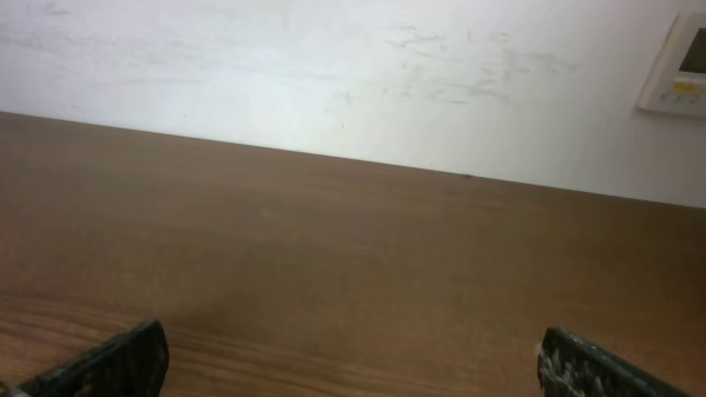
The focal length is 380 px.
checking depth order, the spot at pixel x=691, y=382 or the spot at pixel x=563, y=47 nearer the camera? the spot at pixel x=691, y=382
In three-dimensional space, how far apart are the spot at pixel x=500, y=255 and the spot at pixel x=552, y=182? 25.2 cm
The spot at pixel x=286, y=358 is how far from the camera? 28.9 cm
Estimate how far the spot at pixel x=563, y=47 lies from the spot at pixel x=322, y=375 in the physical scene. 52.0 cm
What's the depth of the spot at pixel x=555, y=161 in this frame? 59.8 cm
Find which of the spot at pixel x=500, y=255 and the spot at pixel x=322, y=375 lies farther from the camera. the spot at pixel x=500, y=255
